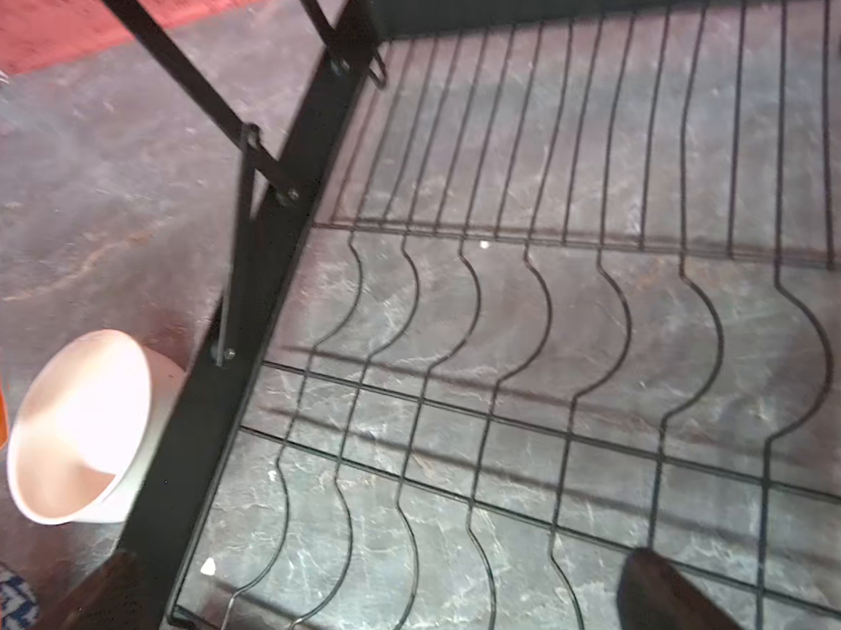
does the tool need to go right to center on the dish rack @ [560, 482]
Yes

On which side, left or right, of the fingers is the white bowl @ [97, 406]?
Left

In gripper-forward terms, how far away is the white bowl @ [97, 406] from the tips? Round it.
22cm

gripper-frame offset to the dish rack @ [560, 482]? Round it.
Right: 9cm, down: 9cm and forward: 11cm

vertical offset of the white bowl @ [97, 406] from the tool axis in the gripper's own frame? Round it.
Down: 13cm

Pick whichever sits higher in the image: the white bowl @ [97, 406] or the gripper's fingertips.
The white bowl @ [97, 406]

